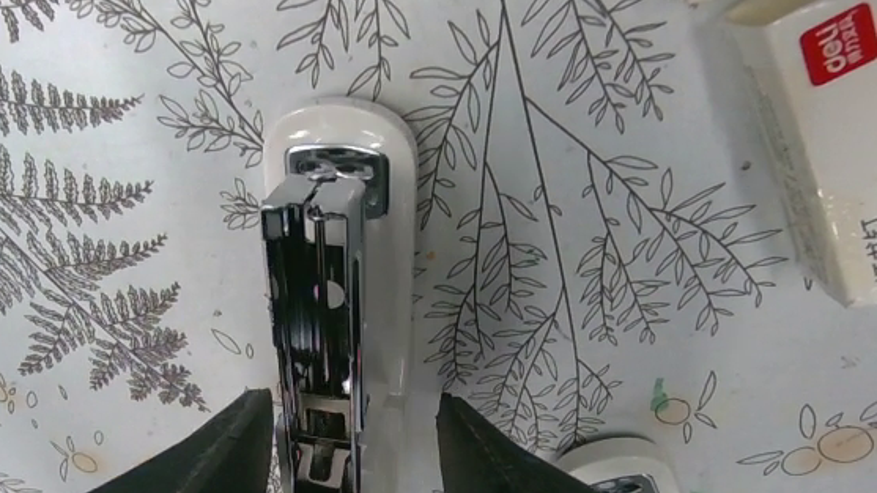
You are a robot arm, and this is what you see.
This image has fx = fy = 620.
fingertips to the box located at column 805, row 29 under 27 cm?
Yes
